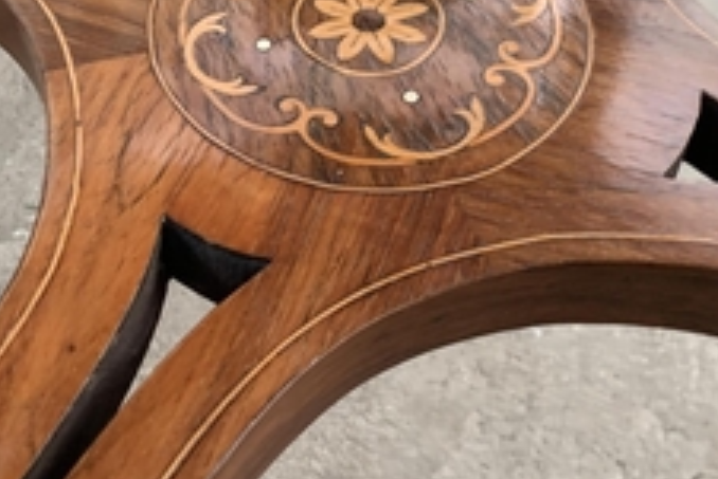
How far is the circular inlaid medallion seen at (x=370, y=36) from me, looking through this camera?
Roughly 0.645 m.
